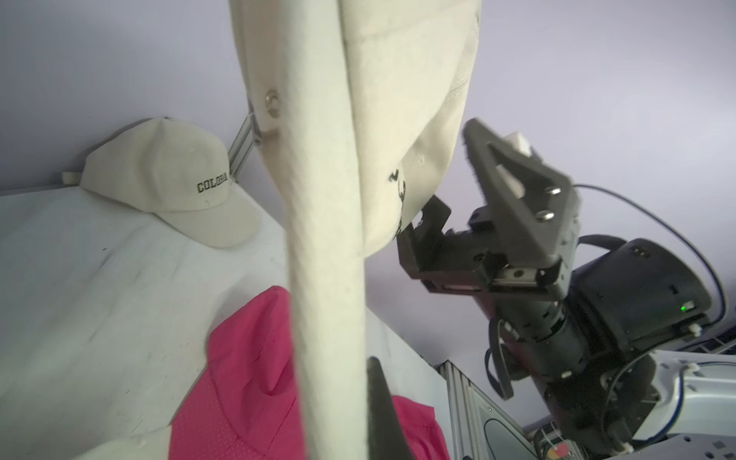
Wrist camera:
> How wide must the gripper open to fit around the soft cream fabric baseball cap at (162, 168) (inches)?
6.0 in or so.
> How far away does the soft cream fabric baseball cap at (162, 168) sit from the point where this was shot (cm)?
The soft cream fabric baseball cap at (162, 168) sits about 38.8 cm away.
